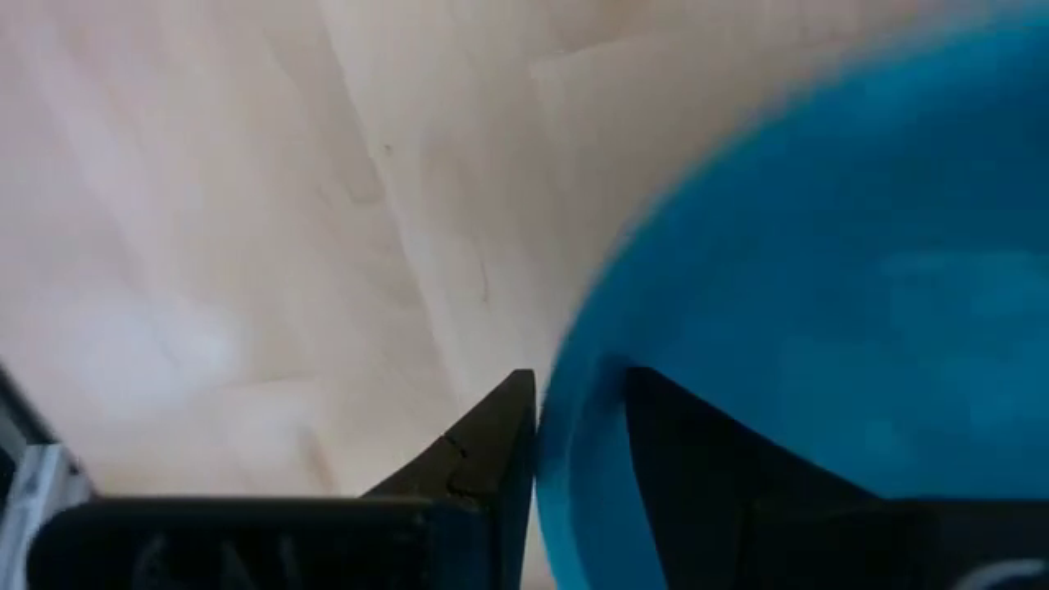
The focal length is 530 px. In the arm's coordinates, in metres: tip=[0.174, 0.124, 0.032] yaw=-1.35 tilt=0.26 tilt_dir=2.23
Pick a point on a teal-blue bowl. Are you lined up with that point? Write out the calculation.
Teal-blue bowl: pixel (820, 295)
Going straight down, the gripper lands at: (577, 383)
Error right in the image ≈ 0.050 m
Error up in the image ≈ 0.012 m
Image right, in the arm's axes = (cos(yaw), sin(yaw)) = (cos(-1.35), sin(-1.35)) = (0.219, -0.976)
Image up, in the arm's axes = (-sin(yaw), cos(yaw)) = (0.976, 0.219)
Move = error right * image right + error up * image up = 0.050 * (0.219, -0.976) + 0.012 * (0.976, 0.219) = (0.023, -0.046) m
New position = tip + move = (0.174, 0.124) + (0.023, -0.046) = (0.197, 0.078) m
Length of the move = sqrt(0.023^2 + (-0.046)^2) = 0.051 m
Lined up (within 0.02 m)? 0.051 >= 0.02, so no
